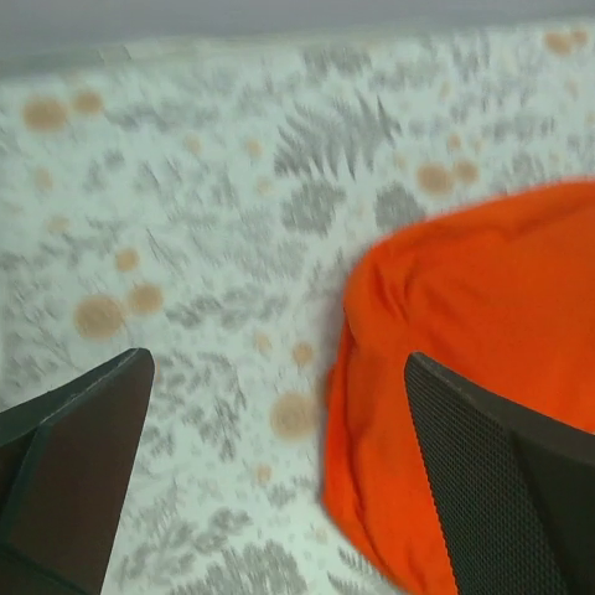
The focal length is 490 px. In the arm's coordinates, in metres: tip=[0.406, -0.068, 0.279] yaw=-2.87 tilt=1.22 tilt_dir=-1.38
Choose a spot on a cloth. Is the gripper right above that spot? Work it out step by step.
Cloth: pixel (543, 291)
Going straight down, the gripper lands at: (210, 427)
Gap right in the picture: about 0.324 m
Gap up in the picture: about 0.138 m
Picture right, in the arm's axes = (cos(yaw), sin(yaw)) = (cos(-2.87), sin(-2.87)) = (-0.963, -0.268)
Picture up, in the arm's axes = (-sin(yaw), cos(yaw)) = (0.268, -0.963)
Move = gap right * picture right + gap up * picture up = 0.324 * (-0.963, -0.268) + 0.138 * (0.268, -0.963) = (-0.275, -0.220) m
Target = tip + move = (0.406, -0.068) + (-0.275, -0.220) = (0.131, -0.288) m
Length of the move = sqrt((-0.275)^2 + (-0.220)^2) = 0.352 m
Lined up (within 0.02 m)? 0.352 >= 0.02, so no
